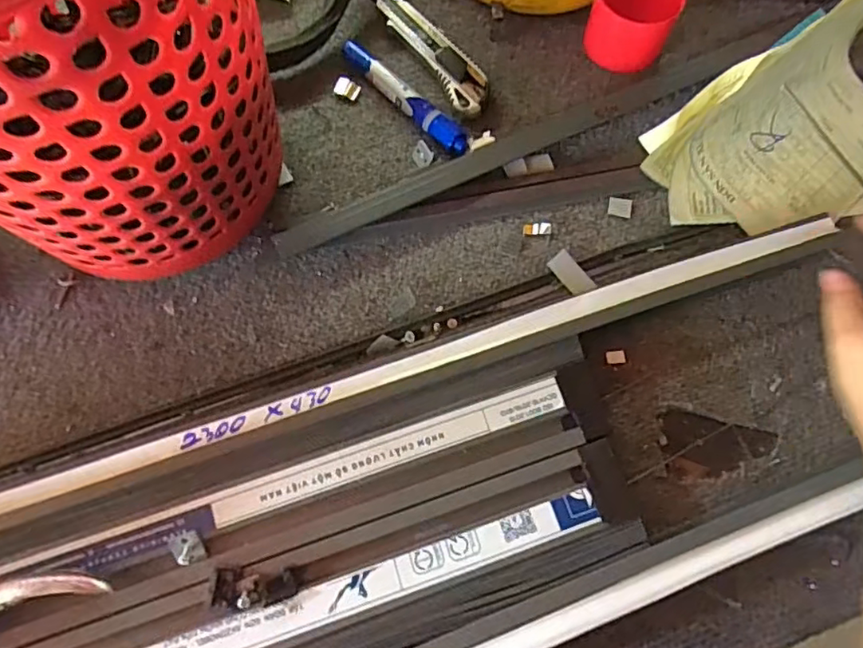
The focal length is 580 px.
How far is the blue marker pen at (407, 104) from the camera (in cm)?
45.1
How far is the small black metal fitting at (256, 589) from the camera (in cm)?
32.1
